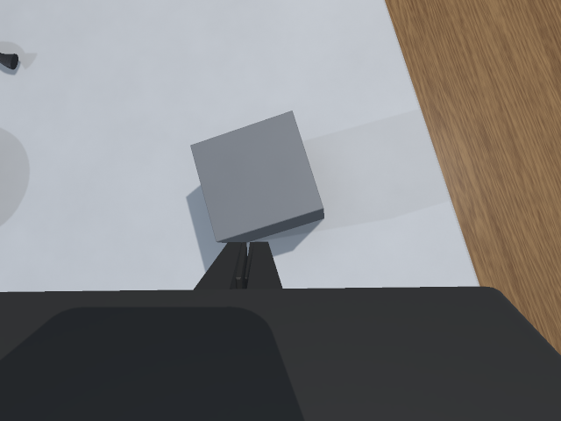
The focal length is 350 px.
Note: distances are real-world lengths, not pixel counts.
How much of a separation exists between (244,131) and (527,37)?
3.640 ft

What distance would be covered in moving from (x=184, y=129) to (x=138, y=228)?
0.265ft

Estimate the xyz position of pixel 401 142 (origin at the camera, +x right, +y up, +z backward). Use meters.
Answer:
(0.083, 0.047, -0.241)

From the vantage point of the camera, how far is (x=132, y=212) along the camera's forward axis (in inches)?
10.24

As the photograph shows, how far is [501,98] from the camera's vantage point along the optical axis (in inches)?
37.11

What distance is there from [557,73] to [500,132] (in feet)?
0.706

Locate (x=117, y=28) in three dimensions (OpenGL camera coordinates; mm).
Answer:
(-131, 145, -281)

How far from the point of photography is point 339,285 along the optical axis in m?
0.235

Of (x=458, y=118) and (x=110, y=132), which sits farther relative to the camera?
(x=458, y=118)

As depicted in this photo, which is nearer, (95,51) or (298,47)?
(298,47)

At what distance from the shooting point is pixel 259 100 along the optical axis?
25.8cm

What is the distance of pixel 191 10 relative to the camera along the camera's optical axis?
0.899 ft

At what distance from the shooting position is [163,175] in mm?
260

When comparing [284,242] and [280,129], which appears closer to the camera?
[280,129]

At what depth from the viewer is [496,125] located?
0.936 meters

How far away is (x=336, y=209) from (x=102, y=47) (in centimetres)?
22.5

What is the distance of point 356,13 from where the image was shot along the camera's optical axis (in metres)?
0.256
